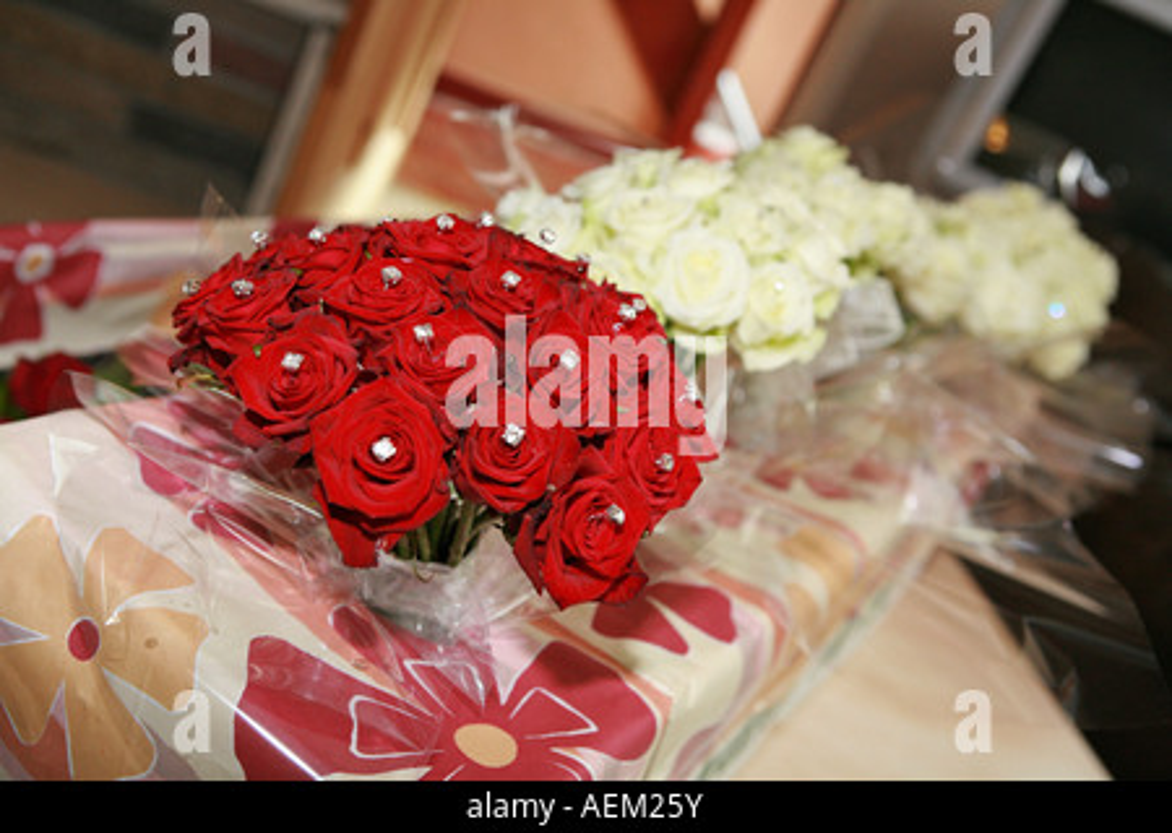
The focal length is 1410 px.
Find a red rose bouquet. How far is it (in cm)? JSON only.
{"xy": [454, 394], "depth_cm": 55.9}
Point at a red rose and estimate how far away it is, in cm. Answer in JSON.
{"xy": [378, 469], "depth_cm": 53.1}
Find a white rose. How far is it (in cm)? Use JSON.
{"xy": [701, 279], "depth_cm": 73.6}
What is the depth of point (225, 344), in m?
0.572
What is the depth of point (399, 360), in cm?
56.1
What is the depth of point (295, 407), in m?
0.545
